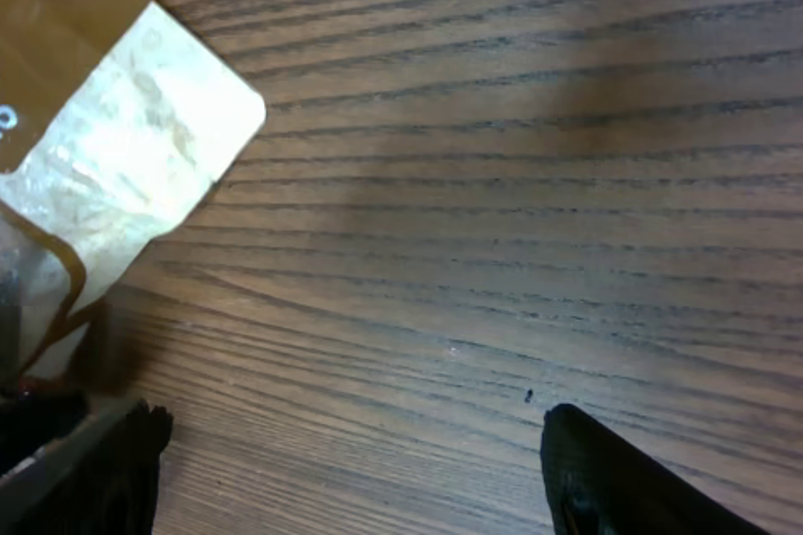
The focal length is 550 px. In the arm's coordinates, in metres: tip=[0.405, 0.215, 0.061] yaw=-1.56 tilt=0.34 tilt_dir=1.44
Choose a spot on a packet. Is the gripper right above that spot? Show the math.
Packet: at (44, 121)
Where the gripper would land: (443, 269)
Offset right in the image: about -0.124 m
Offset up in the image: about 0.035 m
Image right, in the arm's axes = (cos(yaw), sin(yaw)) = (cos(-1.56), sin(-1.56)) = (0.011, -1.000)
Image up, in the arm's axes = (-sin(yaw), cos(yaw)) = (1.000, 0.011)
Move = offset right * image right + offset up * image up = -0.124 * (0.011, -1.000) + 0.035 * (1.000, 0.011) = (0.034, 0.124) m
New position = tip + move = (0.405, 0.215) + (0.034, 0.124) = (0.439, 0.339) m
Distance to move = sqrt(0.034^2 + 0.124^2) = 0.129 m
Lined up (within 0.02 m)? 0.129 >= 0.02, so no
